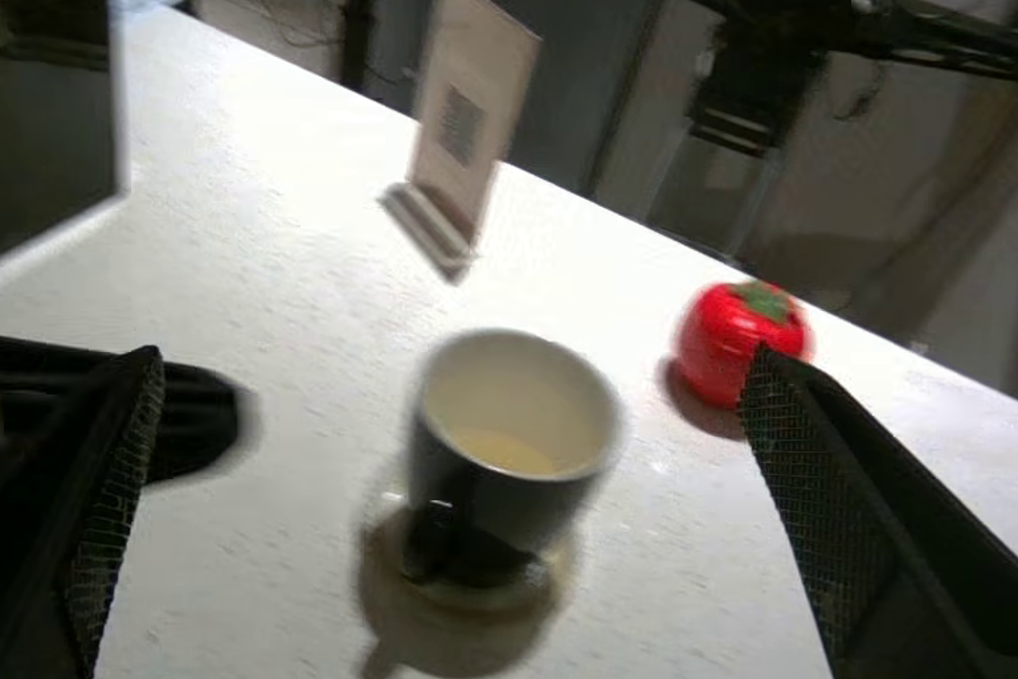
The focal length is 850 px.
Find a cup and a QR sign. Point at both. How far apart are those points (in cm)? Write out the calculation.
Cup: at (518, 407), depth ≈ 38.8 cm
QR sign: at (458, 122), depth ≈ 57.9 cm
Difference across the image ≈ 19.5 cm
Depth difference = 57.9 - 38.8 = 19.1 cm
Distance = √(difference across the image² + depth difference²) = √(19.5² + 19.1²) = 27.3 cm
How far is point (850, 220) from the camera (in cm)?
164.4
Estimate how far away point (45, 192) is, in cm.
53.4
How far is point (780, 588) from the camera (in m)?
0.434
